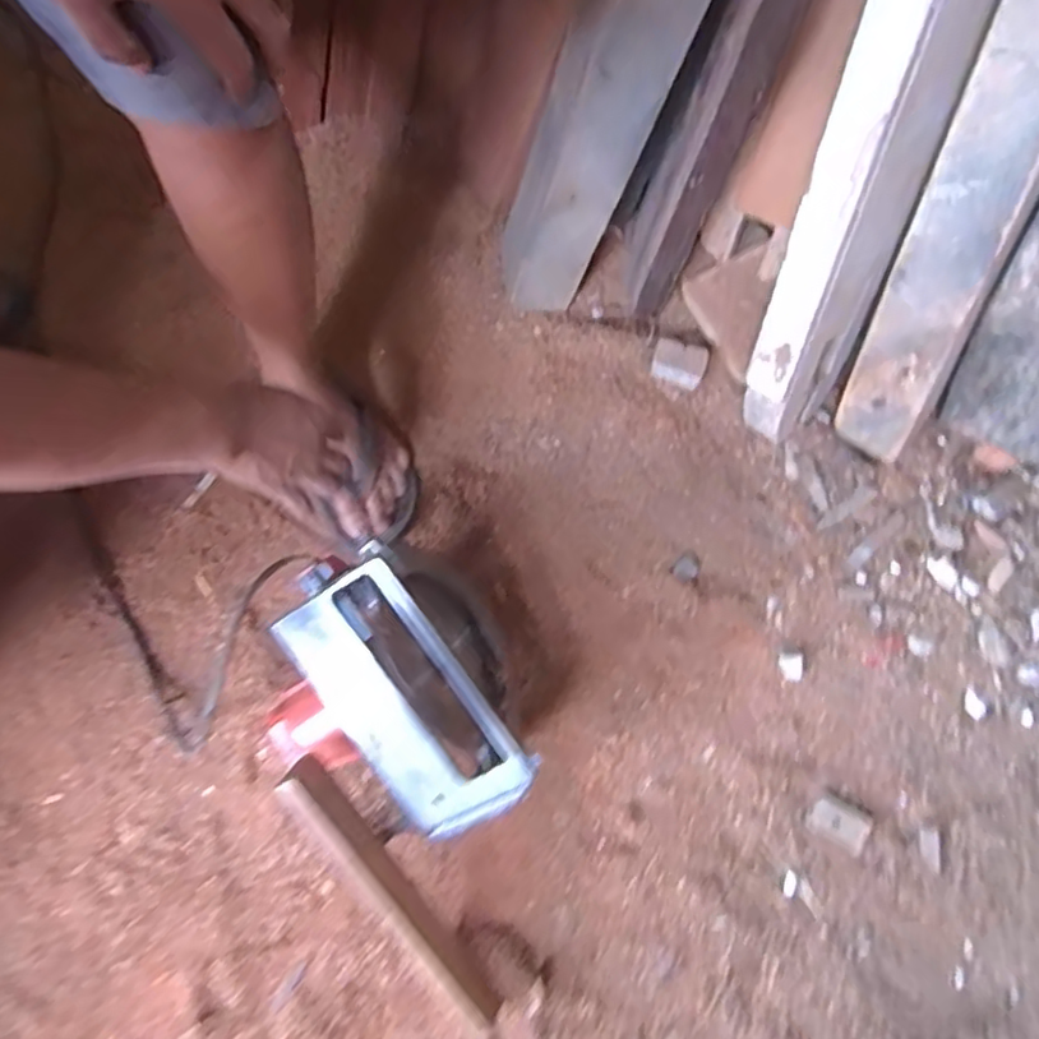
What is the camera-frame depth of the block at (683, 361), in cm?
90.8
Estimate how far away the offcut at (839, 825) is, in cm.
78.3
